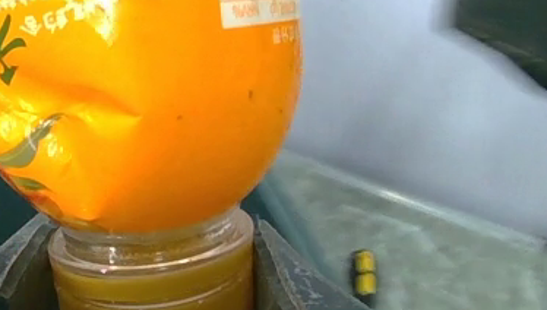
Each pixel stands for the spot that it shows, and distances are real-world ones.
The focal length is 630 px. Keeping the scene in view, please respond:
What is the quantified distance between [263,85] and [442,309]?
0.656 metres

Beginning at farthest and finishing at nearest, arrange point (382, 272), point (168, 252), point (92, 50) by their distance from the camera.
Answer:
point (382, 272), point (168, 252), point (92, 50)

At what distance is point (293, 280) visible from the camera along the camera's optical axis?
10.4 cm

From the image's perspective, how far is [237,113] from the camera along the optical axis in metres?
0.099

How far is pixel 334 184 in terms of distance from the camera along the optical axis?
2.822 feet

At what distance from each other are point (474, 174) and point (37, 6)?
2.572ft

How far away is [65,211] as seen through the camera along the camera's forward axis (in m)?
0.100

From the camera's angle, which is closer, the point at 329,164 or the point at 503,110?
the point at 503,110

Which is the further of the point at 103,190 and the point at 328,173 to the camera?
the point at 328,173

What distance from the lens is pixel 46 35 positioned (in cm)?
8.8

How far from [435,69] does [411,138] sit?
108mm

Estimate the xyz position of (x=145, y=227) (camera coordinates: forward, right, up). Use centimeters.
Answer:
(10.2, -2.1, -1.2)

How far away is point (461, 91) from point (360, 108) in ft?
0.445

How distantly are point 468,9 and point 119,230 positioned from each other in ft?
0.515

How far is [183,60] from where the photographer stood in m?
0.091

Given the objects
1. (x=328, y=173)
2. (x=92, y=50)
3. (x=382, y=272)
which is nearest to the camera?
(x=92, y=50)

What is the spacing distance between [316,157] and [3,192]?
1.921ft

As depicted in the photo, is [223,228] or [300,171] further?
[300,171]

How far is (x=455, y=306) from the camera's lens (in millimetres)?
712

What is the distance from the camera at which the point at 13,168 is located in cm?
9.9

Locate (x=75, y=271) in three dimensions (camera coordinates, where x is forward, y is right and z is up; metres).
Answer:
(0.109, -0.035, -0.021)

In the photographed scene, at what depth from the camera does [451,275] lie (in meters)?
0.742

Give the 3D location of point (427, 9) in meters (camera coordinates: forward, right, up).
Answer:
(0.719, 0.166, 0.159)
